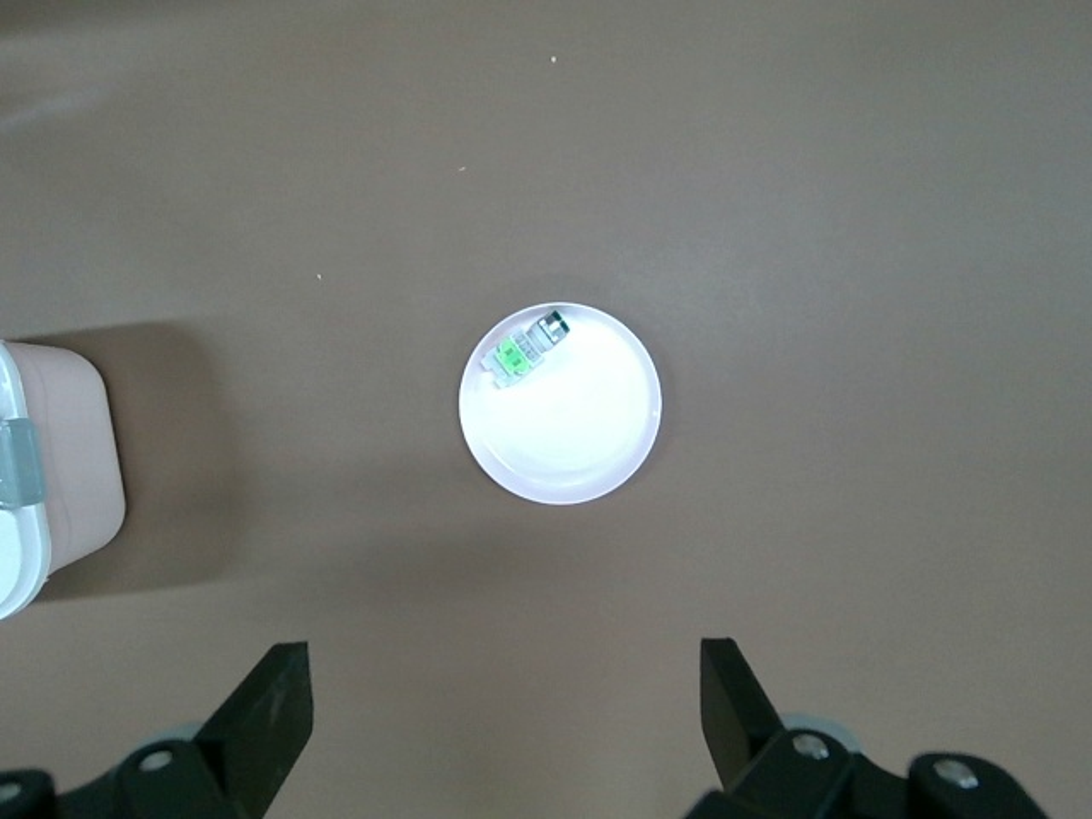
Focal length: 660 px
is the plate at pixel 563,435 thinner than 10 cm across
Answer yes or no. No.
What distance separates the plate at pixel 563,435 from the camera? Looks like 62.0 cm.
